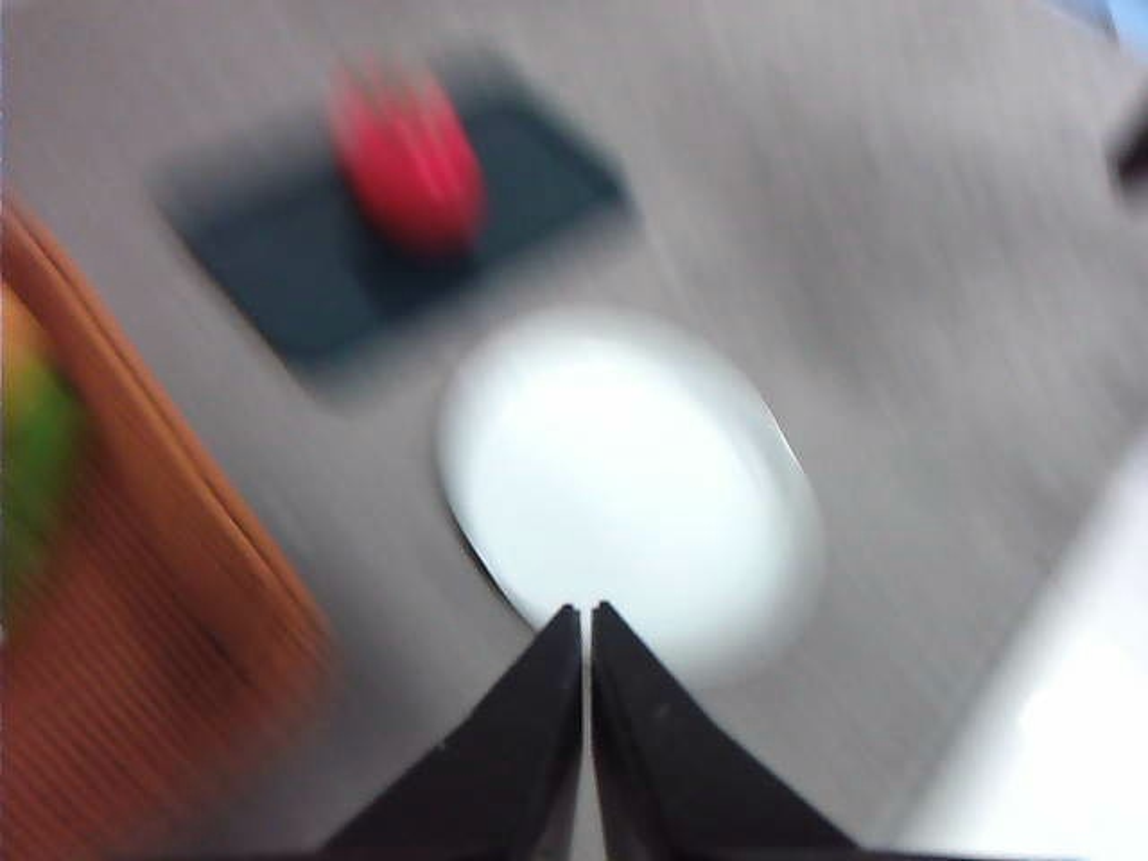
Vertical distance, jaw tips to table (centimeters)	25.4
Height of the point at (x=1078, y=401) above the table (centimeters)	0.0
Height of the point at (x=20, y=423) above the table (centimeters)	4.0
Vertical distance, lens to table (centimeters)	37.0
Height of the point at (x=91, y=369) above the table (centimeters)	4.9
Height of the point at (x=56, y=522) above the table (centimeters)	1.6
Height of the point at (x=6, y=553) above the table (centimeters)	3.2
